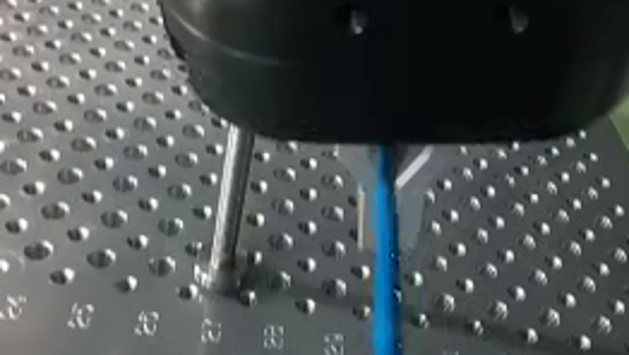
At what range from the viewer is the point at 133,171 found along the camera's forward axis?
284 millimetres

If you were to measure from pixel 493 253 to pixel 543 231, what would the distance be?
3.4 centimetres

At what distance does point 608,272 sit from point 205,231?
16.1 cm

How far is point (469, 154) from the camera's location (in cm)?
33.6

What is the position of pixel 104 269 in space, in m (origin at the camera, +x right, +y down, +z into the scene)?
(-0.069, 0.031, 0.243)

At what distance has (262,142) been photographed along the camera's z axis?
1.026 ft

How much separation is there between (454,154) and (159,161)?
0.436 feet

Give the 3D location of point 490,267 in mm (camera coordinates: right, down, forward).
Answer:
(68, 35, 280)

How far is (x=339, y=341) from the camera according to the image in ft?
0.776

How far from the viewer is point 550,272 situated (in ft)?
0.927

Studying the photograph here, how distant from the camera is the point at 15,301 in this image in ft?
0.744

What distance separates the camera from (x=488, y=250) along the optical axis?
28.6 centimetres

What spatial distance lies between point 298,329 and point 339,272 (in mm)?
32

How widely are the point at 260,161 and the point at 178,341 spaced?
98 mm

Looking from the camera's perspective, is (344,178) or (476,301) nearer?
(476,301)

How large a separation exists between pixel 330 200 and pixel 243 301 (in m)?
0.064

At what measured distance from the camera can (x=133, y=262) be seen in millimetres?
247

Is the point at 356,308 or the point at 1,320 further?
the point at 356,308

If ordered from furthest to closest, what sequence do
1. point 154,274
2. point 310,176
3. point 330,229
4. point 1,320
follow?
point 310,176 → point 330,229 → point 154,274 → point 1,320

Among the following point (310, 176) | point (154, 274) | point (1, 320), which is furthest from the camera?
point (310, 176)

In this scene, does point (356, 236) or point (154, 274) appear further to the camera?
point (356, 236)

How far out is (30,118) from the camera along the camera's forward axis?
29.6 cm

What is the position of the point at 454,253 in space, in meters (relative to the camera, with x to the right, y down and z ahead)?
(0.056, 0.030, 0.287)
